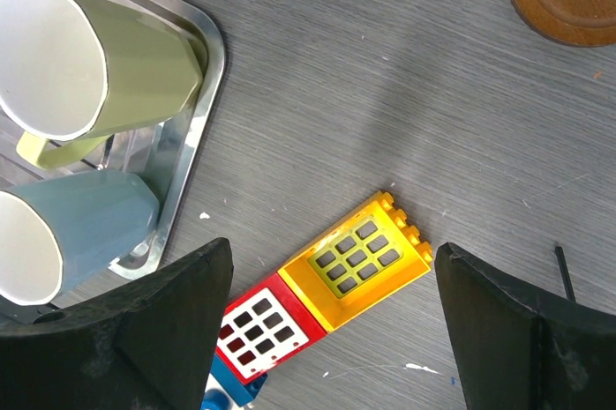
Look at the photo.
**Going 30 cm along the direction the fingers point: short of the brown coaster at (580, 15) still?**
No

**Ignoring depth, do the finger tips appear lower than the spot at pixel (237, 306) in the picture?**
No

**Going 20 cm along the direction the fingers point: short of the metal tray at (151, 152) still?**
No

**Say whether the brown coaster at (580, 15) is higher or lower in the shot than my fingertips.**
Higher

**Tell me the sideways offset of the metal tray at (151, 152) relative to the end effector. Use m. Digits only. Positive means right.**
-0.163

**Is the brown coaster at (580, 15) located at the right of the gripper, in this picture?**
Yes

